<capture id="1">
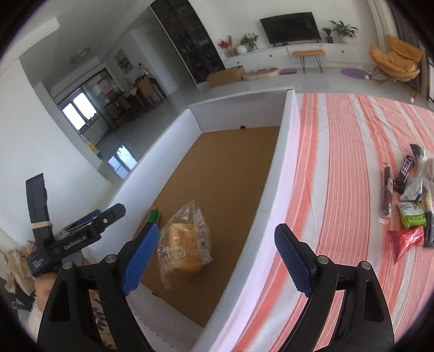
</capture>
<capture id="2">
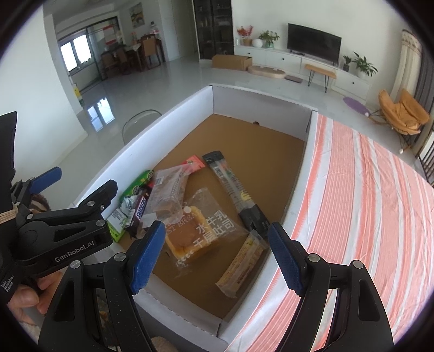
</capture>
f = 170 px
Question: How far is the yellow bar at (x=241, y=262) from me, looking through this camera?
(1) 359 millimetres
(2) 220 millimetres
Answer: 2

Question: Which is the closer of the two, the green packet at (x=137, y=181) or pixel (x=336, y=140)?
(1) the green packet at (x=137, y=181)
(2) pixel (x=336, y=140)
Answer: 1

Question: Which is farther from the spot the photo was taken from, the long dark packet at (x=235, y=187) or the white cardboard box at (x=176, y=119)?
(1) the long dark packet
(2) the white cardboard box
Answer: 2

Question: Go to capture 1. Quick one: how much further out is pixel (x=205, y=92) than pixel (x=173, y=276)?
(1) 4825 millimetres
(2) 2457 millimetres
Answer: 2

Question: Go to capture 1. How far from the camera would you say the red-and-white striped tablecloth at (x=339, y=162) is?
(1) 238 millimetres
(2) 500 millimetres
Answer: 1

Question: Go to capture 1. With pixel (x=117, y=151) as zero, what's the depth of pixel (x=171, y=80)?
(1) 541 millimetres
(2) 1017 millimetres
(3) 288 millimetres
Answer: 2

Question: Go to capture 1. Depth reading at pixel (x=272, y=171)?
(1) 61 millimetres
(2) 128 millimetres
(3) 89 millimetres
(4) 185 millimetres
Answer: 4

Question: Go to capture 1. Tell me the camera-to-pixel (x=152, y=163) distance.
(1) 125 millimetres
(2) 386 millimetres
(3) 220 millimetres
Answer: 2

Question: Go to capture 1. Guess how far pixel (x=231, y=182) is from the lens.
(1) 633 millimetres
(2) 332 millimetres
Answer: 2

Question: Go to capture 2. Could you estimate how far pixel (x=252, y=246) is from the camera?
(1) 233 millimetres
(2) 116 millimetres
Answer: 1

